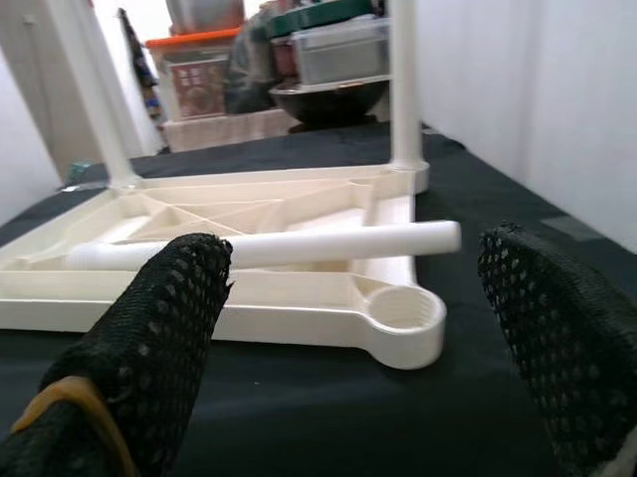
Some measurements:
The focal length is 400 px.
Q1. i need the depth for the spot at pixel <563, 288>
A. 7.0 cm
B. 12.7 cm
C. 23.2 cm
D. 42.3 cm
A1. A

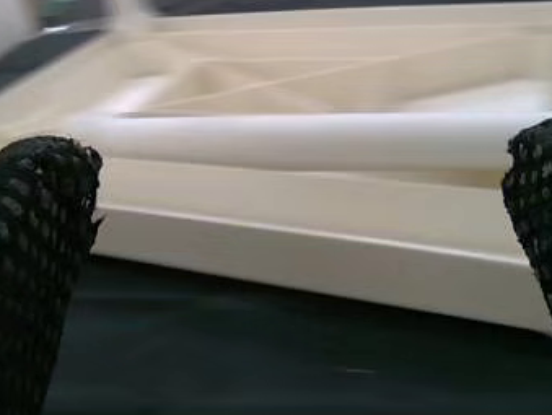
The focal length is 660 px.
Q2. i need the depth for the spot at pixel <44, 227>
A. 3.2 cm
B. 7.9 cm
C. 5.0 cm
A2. B

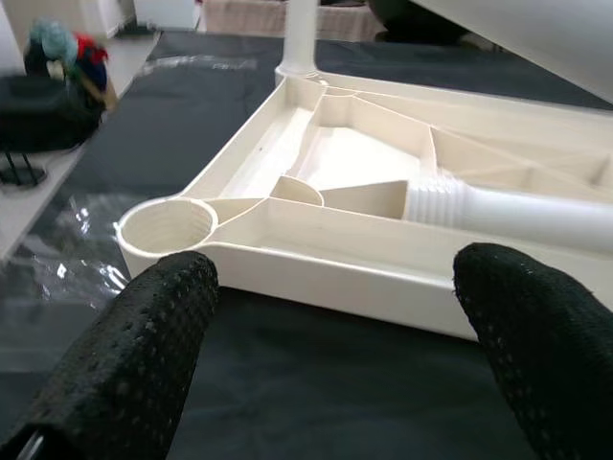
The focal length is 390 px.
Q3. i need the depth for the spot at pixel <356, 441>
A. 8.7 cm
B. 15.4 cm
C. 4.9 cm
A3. B

